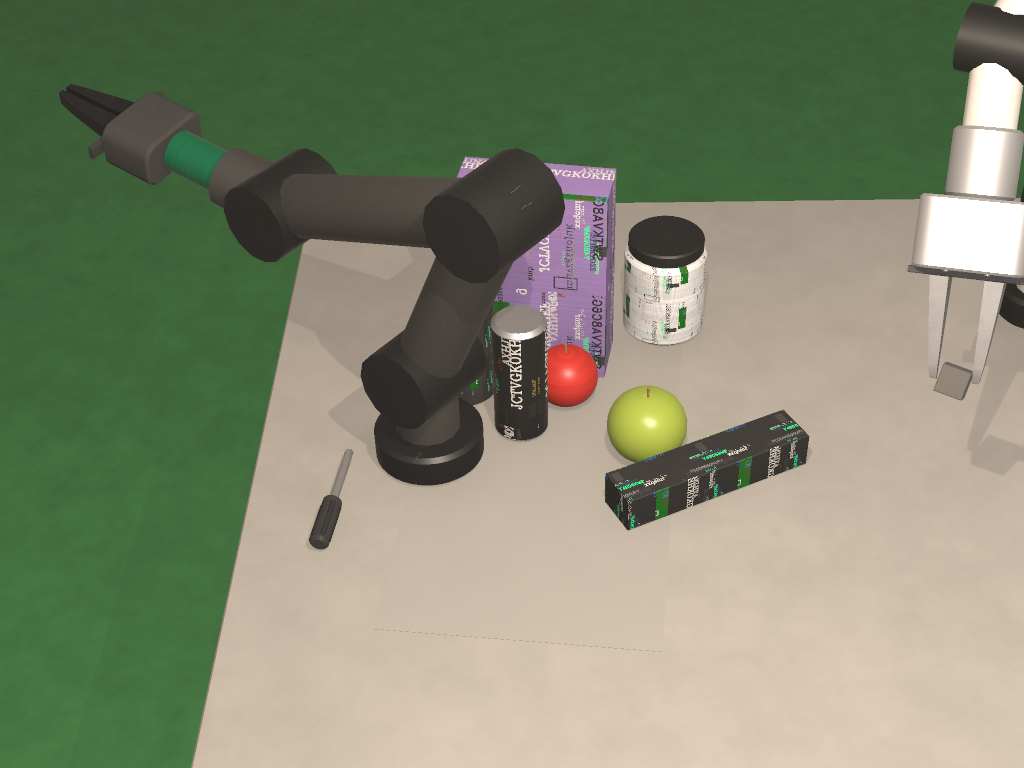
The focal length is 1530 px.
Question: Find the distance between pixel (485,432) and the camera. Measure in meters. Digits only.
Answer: 1.52

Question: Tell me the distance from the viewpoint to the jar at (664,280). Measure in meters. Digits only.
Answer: 1.56

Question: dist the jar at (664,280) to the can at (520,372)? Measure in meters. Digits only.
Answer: 0.21

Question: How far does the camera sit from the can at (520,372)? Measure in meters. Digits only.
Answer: 1.45

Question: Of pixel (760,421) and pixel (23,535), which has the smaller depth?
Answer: pixel (760,421)

